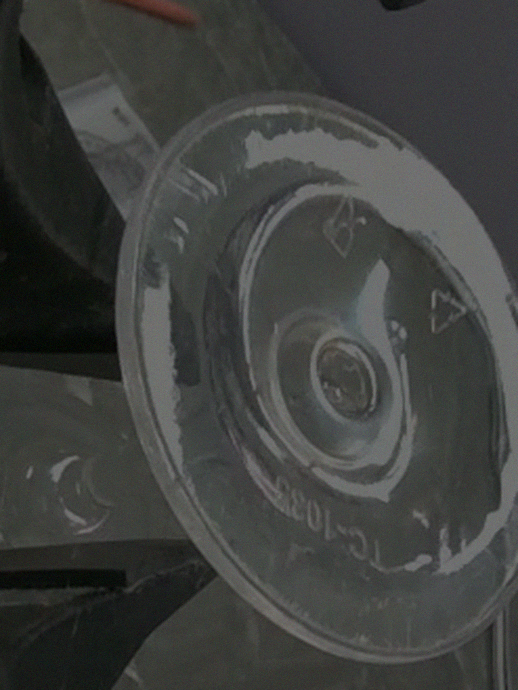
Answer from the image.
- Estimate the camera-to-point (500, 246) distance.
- About 83.5 cm.
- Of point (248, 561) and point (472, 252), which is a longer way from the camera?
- Point (472, 252).
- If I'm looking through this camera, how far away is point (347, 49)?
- About 77.1 cm.
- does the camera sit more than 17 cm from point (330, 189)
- No.
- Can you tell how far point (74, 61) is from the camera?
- About 59.4 cm.
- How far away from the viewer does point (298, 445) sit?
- About 9.9 cm.
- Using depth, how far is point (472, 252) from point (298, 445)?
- About 4.4 cm.
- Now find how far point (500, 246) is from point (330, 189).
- About 75.4 cm.
